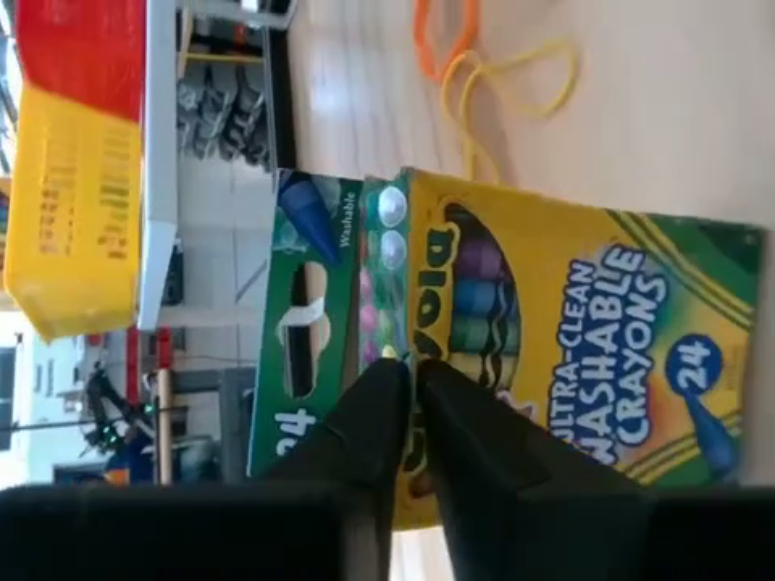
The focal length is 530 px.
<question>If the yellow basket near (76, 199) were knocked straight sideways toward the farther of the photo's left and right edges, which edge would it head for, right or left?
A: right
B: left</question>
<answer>A</answer>
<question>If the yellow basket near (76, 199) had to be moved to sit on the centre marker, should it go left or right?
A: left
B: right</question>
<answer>B</answer>
